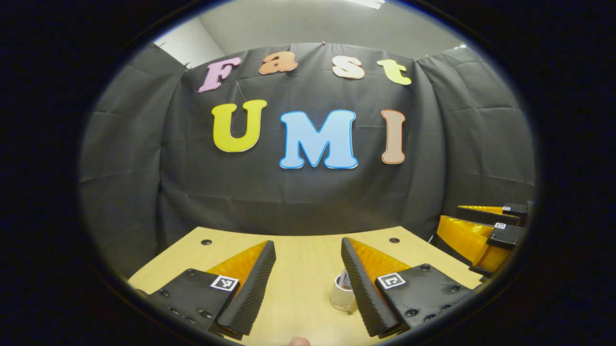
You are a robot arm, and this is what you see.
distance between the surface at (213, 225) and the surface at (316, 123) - 722 mm
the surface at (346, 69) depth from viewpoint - 515 mm
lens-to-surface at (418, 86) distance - 471 mm
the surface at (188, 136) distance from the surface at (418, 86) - 1153 mm
